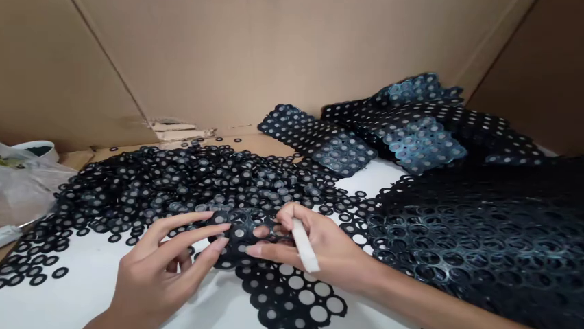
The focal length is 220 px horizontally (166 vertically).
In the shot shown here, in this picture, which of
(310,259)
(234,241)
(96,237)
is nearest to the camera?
(310,259)

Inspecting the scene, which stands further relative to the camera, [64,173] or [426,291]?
[64,173]

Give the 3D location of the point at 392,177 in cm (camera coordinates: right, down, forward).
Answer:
(18.8, 3.5, 45.6)

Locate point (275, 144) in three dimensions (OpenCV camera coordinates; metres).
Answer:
(-0.043, -0.061, 0.530)

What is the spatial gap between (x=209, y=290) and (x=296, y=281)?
0.357ft

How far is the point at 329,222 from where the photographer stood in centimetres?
24.0

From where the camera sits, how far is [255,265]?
0.900ft

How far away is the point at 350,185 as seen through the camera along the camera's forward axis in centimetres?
42.6

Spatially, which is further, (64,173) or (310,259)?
(64,173)

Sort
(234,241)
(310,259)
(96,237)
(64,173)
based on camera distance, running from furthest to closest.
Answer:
(64,173) > (96,237) > (234,241) > (310,259)

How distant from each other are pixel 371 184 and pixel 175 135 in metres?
0.494

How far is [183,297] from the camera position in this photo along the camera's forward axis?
0.592 ft

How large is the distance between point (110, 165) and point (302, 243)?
15.46 inches

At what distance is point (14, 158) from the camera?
1.118 feet

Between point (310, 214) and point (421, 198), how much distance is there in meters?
0.228

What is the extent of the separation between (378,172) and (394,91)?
0.868 feet

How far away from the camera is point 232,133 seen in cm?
55.3

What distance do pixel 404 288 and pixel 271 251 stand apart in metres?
0.123

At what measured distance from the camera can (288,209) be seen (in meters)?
0.255

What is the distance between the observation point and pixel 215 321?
21.4 centimetres

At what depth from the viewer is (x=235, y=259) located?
229 millimetres

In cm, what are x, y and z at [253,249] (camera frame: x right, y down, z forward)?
(-4.1, 12.1, 22.3)
